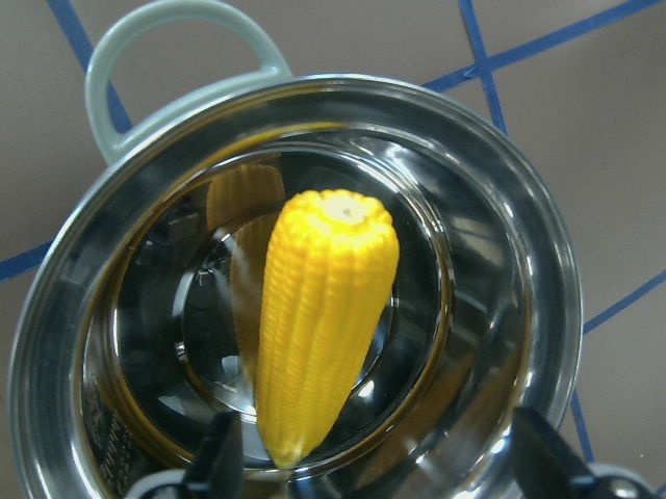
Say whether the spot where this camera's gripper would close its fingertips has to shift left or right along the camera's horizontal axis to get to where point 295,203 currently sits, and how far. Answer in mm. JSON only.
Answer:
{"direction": "left", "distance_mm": 30}

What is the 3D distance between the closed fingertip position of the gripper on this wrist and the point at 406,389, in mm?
144

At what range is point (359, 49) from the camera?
31.0 cm

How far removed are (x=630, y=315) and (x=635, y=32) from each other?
0.801ft

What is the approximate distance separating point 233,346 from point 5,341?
0.12m

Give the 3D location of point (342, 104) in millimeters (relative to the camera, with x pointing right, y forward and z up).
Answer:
(2, 178, 53)

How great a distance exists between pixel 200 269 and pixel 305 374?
9.6 centimetres

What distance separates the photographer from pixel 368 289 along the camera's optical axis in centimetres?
20.7

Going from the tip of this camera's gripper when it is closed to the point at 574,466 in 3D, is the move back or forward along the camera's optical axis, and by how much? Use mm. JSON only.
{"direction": "back", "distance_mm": 48}

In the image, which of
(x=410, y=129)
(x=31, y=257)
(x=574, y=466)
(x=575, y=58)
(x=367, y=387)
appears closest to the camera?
(x=574, y=466)

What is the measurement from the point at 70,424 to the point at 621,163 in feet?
1.41

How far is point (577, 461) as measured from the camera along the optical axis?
0.376ft

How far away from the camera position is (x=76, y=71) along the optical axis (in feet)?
0.84

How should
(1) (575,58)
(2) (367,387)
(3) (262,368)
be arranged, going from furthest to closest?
(1) (575,58) > (2) (367,387) > (3) (262,368)

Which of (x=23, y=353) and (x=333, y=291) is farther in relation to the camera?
(x=333, y=291)

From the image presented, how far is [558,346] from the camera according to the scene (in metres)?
0.24

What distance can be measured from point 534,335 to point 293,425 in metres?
0.13

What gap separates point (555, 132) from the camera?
376mm

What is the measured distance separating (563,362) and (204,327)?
0.20 metres

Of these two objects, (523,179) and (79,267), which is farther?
(523,179)

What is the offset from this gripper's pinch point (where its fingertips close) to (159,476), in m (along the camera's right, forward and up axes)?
(-0.053, -0.048, 0.005)

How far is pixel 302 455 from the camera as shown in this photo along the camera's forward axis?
24.9 cm

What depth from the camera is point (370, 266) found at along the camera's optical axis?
20.2cm

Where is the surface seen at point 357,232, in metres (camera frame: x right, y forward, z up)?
(0.008, 0.202, 0.007)

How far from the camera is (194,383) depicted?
0.933 feet

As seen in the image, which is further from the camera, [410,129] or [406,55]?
[406,55]

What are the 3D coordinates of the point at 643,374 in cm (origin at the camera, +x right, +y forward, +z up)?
(29.6, 46.3, -12.2)
